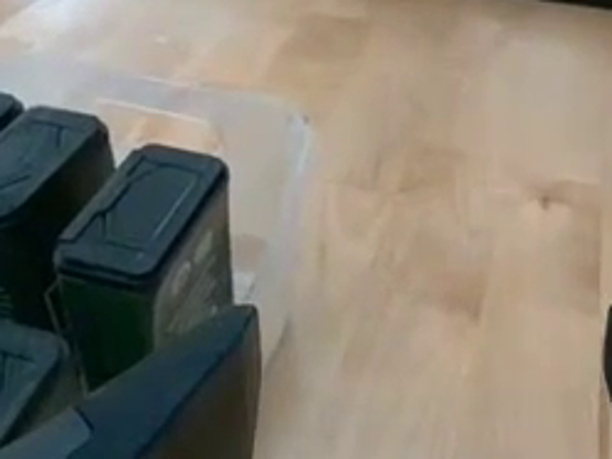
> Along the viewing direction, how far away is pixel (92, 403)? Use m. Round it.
0.08
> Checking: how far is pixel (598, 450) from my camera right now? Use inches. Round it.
10
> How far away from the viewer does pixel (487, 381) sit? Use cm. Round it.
29
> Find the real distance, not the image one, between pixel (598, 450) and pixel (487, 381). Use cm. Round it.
4
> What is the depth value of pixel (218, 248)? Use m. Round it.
0.25
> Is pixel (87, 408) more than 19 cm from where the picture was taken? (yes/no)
No.
